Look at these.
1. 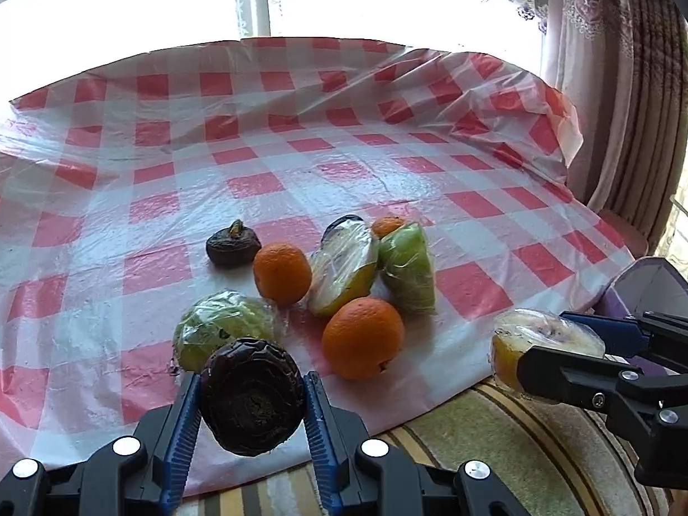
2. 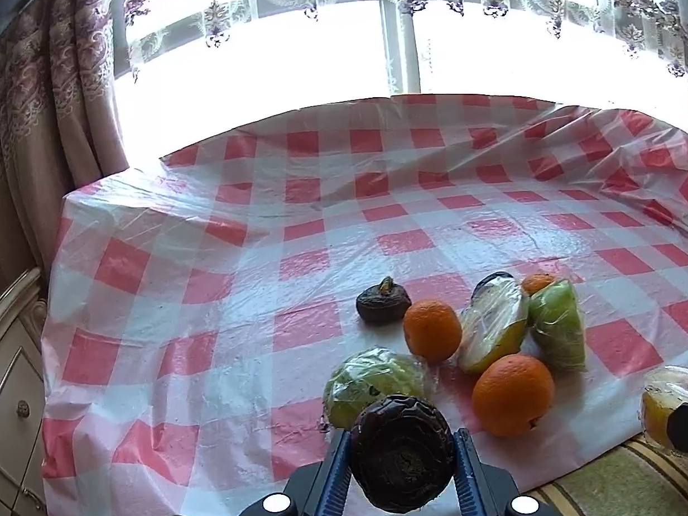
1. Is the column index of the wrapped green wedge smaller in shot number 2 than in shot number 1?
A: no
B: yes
A
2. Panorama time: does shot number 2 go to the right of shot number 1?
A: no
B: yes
A
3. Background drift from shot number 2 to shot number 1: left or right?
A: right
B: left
B
